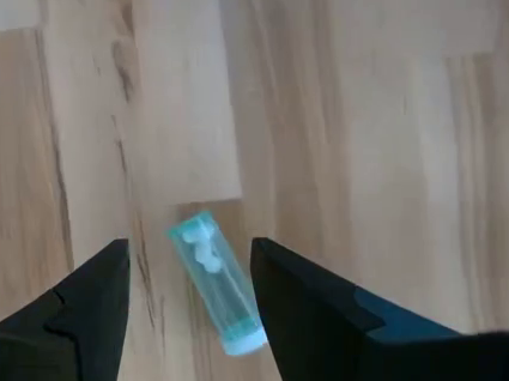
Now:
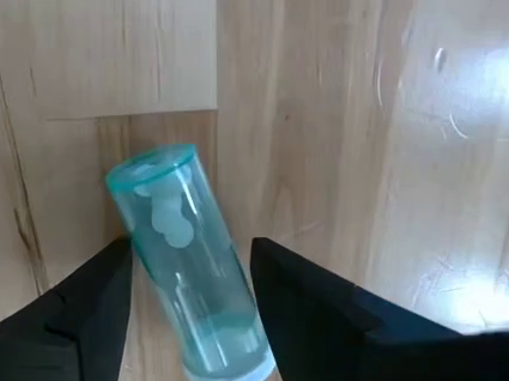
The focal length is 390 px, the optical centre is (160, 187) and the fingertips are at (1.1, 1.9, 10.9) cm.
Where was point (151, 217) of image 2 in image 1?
[195, 255]
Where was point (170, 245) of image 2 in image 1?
[207, 271]
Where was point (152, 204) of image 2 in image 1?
[194, 247]
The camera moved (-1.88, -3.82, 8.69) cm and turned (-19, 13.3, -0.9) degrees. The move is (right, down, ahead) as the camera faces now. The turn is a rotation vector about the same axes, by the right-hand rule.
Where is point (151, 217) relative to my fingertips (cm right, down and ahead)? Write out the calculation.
Match in image 1: (195, 255)
Lens distortion: small
Corrected for the turn = (195, 255) rotated by (19, -13.3, 0.9) degrees = (103, 124)
Shift in y = 124 - 217 = -93 px
Pixels from centre = 124 - 187 = -63 px
Depth = (focal length × move down - pixels from centre × move ahead) / shift = (390 × (-3.82) - (-63) × 8.69) / (-93) = (-1489.8 - (-547.47)) / (-93) = -942.33 / (-93) = 10.1 cm
Right of the camera = (x - centre x) × depth / focal length = (151 - 160) × 10.1 / 390 = -0.2 cm
Down from the camera = (y - centre y) × depth / focal length = (217 - 187) × 10.1 / 390 = 0.8 cm
From the fingertips = (right, down, depth) - fingertips = (-0.2, 0.8, 10.1) - (1.1, 1.9, 10.9) = (-1.3, -1.1, -0.8) cm
Is that point where the fingertips would close? maybe
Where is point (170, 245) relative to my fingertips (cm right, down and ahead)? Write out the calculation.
Match in image 1: (207, 271)
Lens distortion: small
Corrected for the turn = (207, 271) rotated by (19, -13.3, 0.9) degrees = (115, 140)
Shift in y = 140 - 245 = -105 px
Pixels from centre = 140 - 187 = -47 px
Depth = (focal length × move down - pixels from centre × move ahead) / shift = (390 × (-3.82) - (-47) × 8.69) / (-105) = (-1489.8 - (-408.43)) / (-105) = -1081.37 / (-105) = 10.3 cm
Right of the camera = (x - centre x) × depth / focal length = (170 - 160) × 10.3 / 390 = 0.3 cm
Down from the camera = (y - centre y) × depth / focal length = (245 - 187) × 10.3 / 390 = 1.5 cm
From the fingertips = (right, down, depth) - fingertips = (0.3, 1.5, 10.3) - (1.1, 1.9, 10.9) = (-0.8, -0.4, -0.6) cm
Is that point where the fingertips would close? yes
